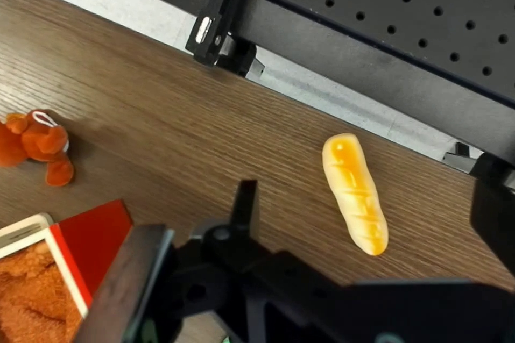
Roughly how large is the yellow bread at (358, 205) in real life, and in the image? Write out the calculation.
True span ≈ 9.8 cm
Edges: (334, 136), (376, 255)
Span in pixels = √((376 - 334)² + (255 - 136)²) = 126 px
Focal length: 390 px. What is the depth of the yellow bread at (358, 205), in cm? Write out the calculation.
Depth = focal length × true span / span in pixels = 390 × 9.8 / 126 = 30.3 cm
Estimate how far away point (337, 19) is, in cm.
30.9
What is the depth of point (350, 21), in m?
0.307
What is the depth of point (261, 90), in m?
0.329
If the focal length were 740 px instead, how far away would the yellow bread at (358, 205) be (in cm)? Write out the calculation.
Depth = focal length × true span / span in pixels = 740 × 9.8 / 126 = 57.6 cm
